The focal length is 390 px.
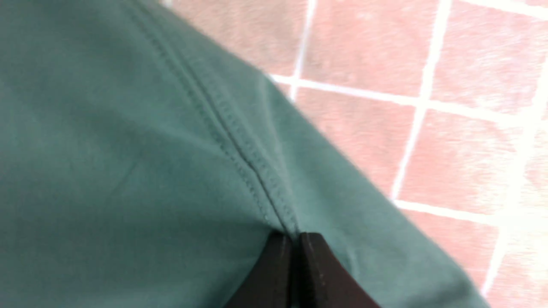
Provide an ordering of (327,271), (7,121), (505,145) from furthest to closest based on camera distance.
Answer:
(505,145), (7,121), (327,271)

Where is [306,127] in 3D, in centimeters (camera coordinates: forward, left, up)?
(14.4, -0.9, 1.2)

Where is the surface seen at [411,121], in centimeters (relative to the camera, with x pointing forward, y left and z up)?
(14.8, -4.9, 1.5)

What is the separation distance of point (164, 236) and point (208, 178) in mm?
28

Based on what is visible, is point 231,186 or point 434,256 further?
point 434,256

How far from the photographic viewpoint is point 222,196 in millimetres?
137

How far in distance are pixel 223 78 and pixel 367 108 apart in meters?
0.054

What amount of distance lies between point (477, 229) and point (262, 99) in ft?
0.341

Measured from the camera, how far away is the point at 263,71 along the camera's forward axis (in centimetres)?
13.8

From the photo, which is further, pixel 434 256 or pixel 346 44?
pixel 434 256

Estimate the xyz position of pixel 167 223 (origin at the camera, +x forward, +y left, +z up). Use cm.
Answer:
(14.2, 4.2, -2.3)

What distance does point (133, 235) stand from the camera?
0.143m

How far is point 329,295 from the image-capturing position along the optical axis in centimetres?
8.0

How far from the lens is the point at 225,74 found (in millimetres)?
136

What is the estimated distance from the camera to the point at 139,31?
0.129 m

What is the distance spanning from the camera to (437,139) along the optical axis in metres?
0.151

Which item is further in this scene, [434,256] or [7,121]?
[434,256]

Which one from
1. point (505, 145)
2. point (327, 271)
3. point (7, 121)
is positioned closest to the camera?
point (327, 271)

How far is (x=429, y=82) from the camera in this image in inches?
5.75

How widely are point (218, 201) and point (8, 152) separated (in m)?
0.073

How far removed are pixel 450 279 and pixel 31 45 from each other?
7.04 inches

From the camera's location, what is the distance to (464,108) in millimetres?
150

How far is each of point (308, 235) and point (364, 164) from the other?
0.164 feet
